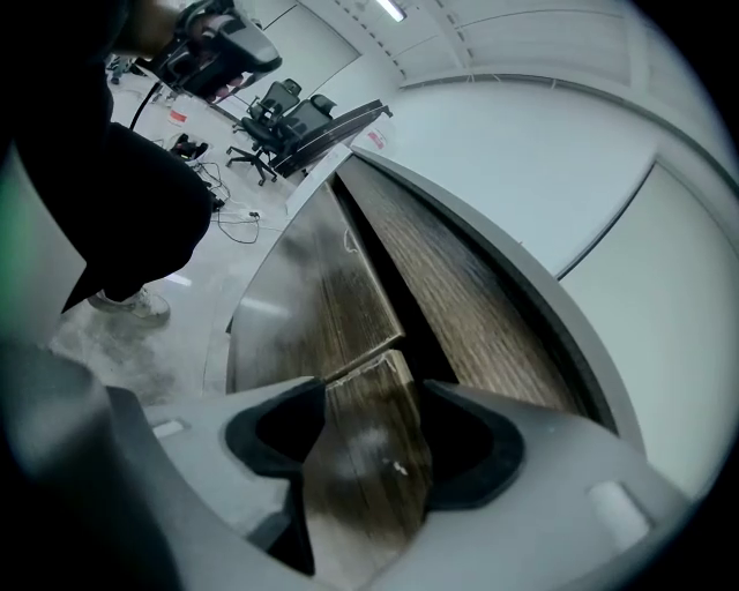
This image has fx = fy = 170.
[request] How far away from the viewer does point (345, 352) sit (millimeters)? Reply in plain English.
[reply] Its depth is about 146 millimeters.
[request] Farther one, point (267, 345) or point (342, 298)? Reply in plain English.
[reply] I think point (267, 345).
[request] I want to know how far point (448, 331) is from point (303, 300). Answer in millimeters. Reply in plain English.
[reply] ~185 millimeters
[request] What's the range from the camera to point (303, 300) (millimeters)? Reply in plain English.
[reply] Approximately 221 millimeters.
[request] Work out which of point (494, 262) and point (248, 323) is closer to the camera. Reply in plain English.
[reply] It's point (494, 262).
[request] Guess how far point (448, 331) is from the lens. Answer in millimeters. Reply in plain English.
[reply] It's 95 millimeters away.
[request] Please compute the straight-line distance between point (248, 323) and point (342, 298). Answer in millimeters. Reply in plain English.
[reply] Looks like 276 millimeters.
